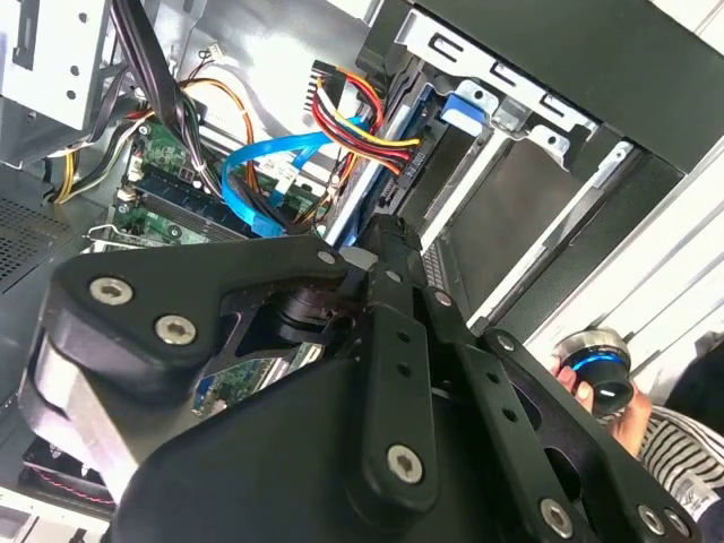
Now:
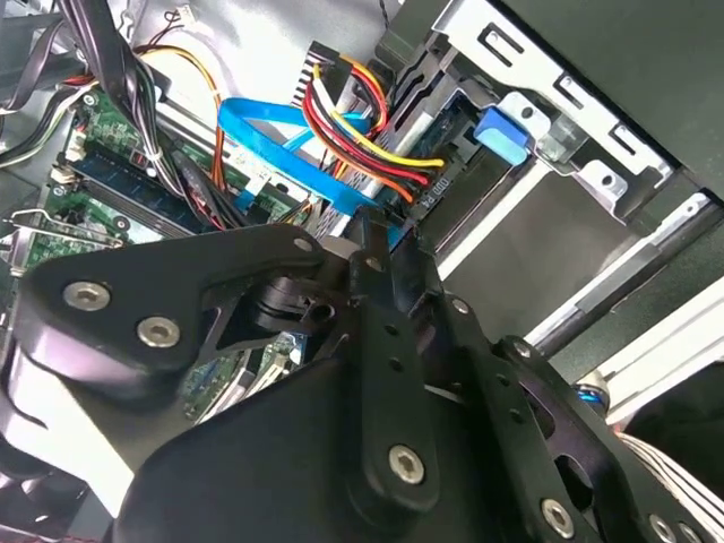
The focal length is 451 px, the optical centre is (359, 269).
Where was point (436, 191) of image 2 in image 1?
[415, 163]
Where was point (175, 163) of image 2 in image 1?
[217, 172]
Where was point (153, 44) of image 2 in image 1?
[191, 78]
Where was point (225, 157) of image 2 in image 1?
[256, 166]
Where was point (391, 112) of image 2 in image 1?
[386, 109]
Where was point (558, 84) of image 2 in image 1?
[493, 70]
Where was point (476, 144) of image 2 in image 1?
[445, 123]
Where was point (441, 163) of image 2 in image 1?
[417, 141]
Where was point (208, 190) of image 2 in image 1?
[245, 192]
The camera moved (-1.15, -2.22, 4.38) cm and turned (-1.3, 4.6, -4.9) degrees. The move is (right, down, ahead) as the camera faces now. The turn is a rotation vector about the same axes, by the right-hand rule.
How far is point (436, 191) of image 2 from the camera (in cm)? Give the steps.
Match in image 1: (415, 163)
Lens distortion: small
With the camera's turn undone = (415, 163) rotated by (1.3, -4.6, 4.9) degrees = (388, 157)
Parallax in x = 388 - 436 = -48 px
Pixels from centre = 388 - 359 = 29 px
Depth = (focal length * move right - pixels from centre * move ahead) / parallax = (451 * (-1.15) - 29 * 4.38) / (-48) = (-518.65 - 127.02) / (-48) = -645.67 / (-48) = 13.5 cm
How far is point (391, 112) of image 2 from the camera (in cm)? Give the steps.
Match in image 1: (386, 109)
Lens distortion: small
With the camera's turn undone = (386, 109) rotated by (1.3, -4.6, 4.9) degrees = (364, 99)
Parallax in x = 364 - 391 = -27 px
Pixels from centre = 364 - 359 = 5 px
Depth = (focal length * move right - pixels from centre * move ahead) / parallax = (451 * (-1.15) - 5 * 4.38) / (-27) = (-518.65 - 21.9) / (-27) = -540.55 / (-27) = 20.0 cm
